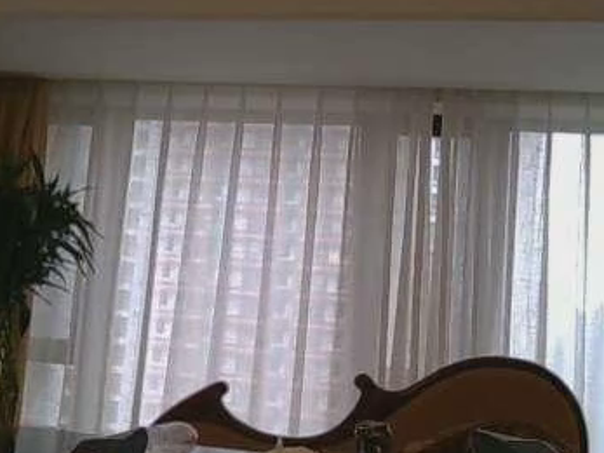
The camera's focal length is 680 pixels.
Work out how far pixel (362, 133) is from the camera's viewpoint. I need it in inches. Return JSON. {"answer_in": 132.1}
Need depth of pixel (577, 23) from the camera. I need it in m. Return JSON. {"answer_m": 2.409}
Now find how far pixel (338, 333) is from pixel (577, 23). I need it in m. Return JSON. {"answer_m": 1.602}
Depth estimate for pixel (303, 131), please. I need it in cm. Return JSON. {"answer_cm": 338.4}
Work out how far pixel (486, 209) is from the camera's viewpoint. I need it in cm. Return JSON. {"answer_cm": 324.7}
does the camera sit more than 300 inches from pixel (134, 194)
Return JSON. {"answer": false}
